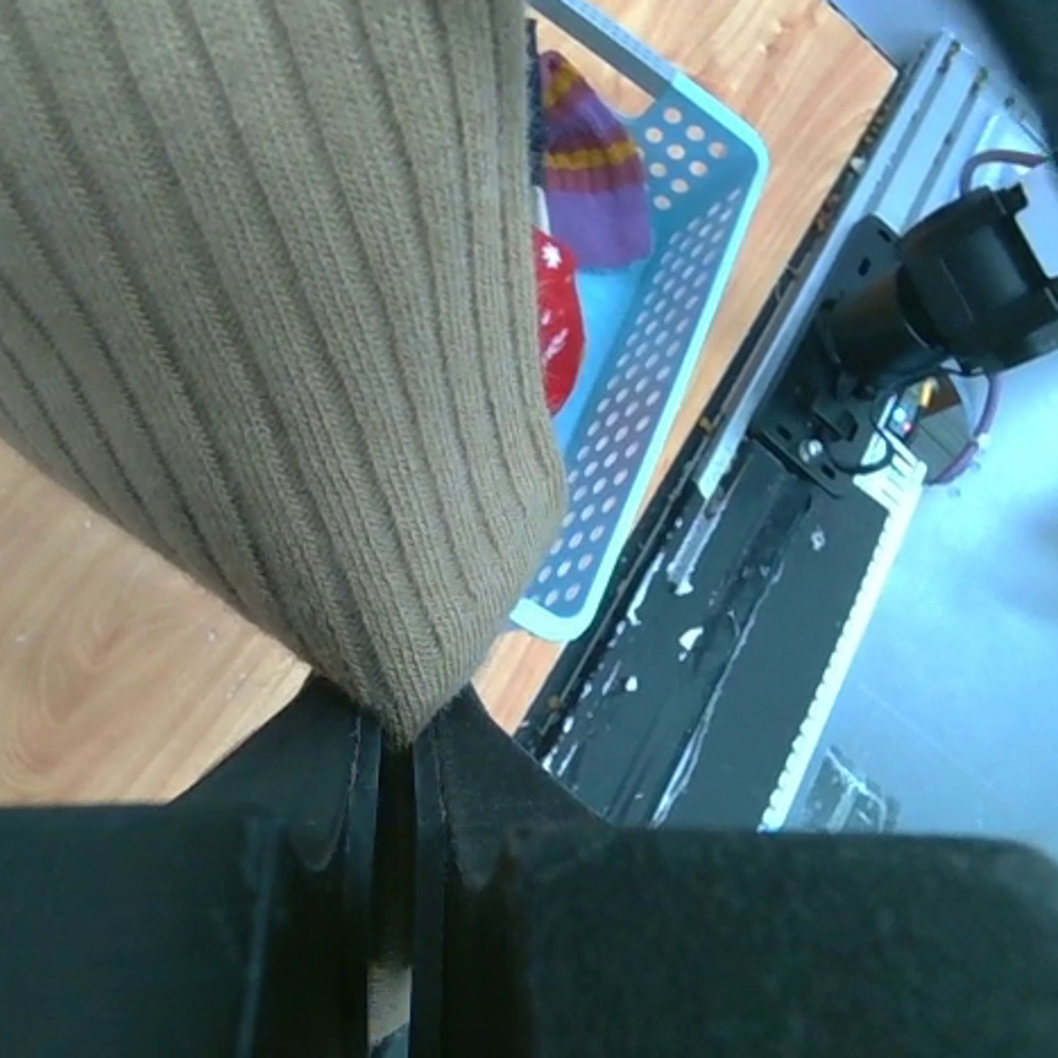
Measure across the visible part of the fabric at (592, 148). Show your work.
Real size: about 9.5 cm
Endpoints: (586, 79), (603, 269)
Apparent size = sqrt((603 - 586)^2 + (269 - 79)^2) = 191 px
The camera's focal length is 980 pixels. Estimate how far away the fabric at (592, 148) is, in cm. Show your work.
Depth = focal length * real size / apparent size = 980 * 9.5 / 191 = 48.7 cm
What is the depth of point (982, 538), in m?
0.60
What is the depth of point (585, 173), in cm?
50.8
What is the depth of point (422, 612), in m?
0.10
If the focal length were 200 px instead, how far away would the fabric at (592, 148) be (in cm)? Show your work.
Depth = focal length * real size / apparent size = 200 * 9.5 / 191 = 9.9 cm
